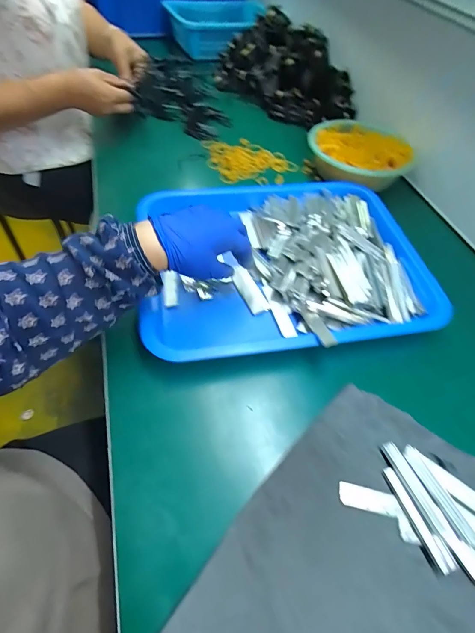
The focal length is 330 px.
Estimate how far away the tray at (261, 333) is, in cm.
46.8
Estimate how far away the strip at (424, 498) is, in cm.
31.6
